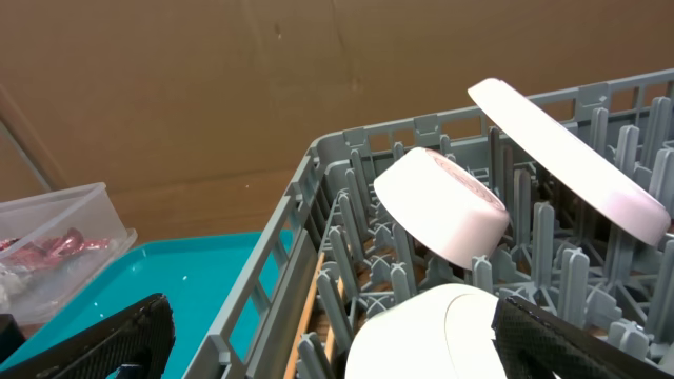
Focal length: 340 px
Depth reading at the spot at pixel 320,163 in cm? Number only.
45.2
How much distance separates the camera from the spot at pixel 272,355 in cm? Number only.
24.6
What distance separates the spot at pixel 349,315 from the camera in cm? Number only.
30.9
